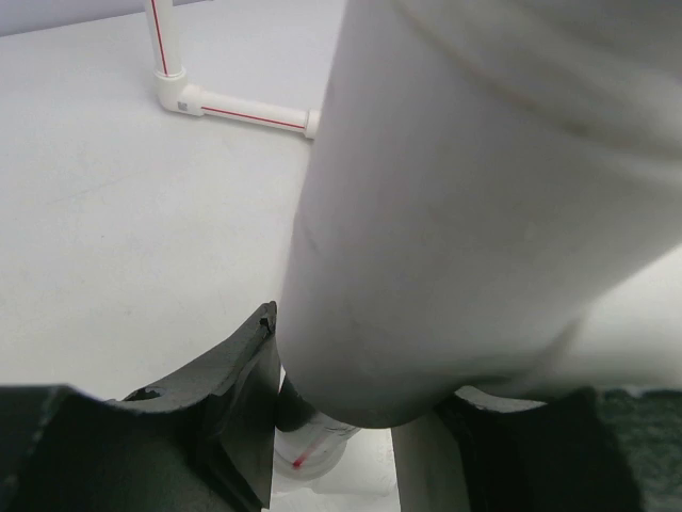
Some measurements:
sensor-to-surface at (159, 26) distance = 14.2in.
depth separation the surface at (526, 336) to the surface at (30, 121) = 13.6in.
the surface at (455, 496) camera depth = 2.8in.
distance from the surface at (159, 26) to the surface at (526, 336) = 16.2in.
